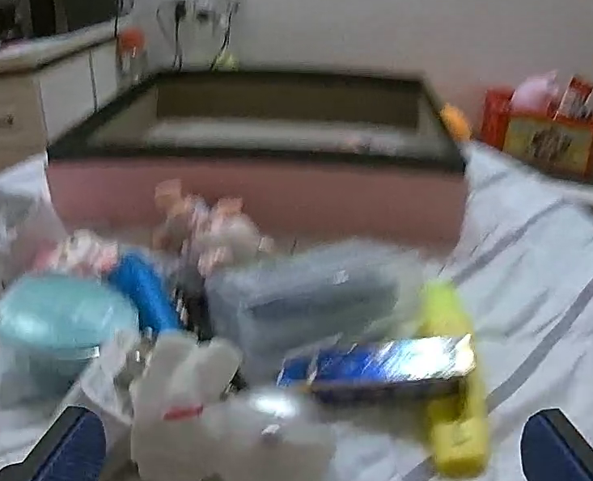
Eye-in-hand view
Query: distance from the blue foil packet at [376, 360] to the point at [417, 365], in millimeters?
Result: About 17 mm.
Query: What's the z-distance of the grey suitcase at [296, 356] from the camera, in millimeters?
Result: Not in frame.
